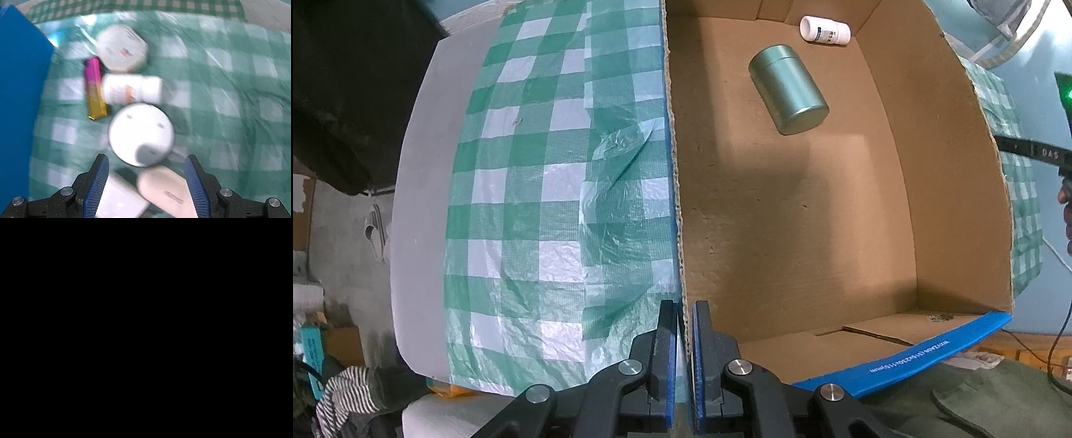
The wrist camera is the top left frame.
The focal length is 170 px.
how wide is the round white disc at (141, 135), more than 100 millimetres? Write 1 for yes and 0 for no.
0
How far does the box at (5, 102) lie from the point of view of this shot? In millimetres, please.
Depth: 145 millimetres.
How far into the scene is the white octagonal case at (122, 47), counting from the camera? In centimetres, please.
The white octagonal case at (122, 47) sits about 18.6 centimetres away.
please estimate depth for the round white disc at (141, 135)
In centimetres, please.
That's 15.7 centimetres.
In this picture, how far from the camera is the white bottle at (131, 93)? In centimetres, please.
Around 16.5 centimetres.
